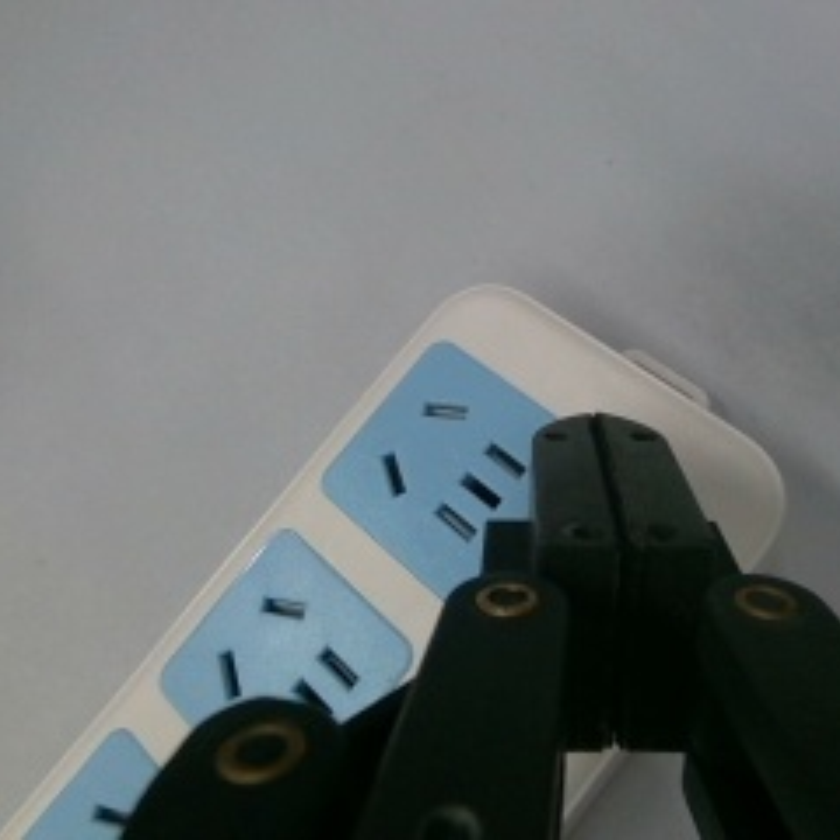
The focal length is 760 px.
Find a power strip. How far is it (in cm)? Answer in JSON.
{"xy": [306, 624], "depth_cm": 12.4}
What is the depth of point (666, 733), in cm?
7.4
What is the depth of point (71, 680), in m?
0.165
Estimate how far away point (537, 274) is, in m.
0.169
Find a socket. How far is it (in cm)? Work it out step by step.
Position in the image: (428, 474)
Opposite edges: (382, 544), (513, 389)
Size in pixels = √((513 - 382)² + (544 - 389)²) = 203 px
True size ≈ 3.4 cm
Distance = focal length · true size / size in pixels = 760 · 3.4 / 203 = 12.7 cm
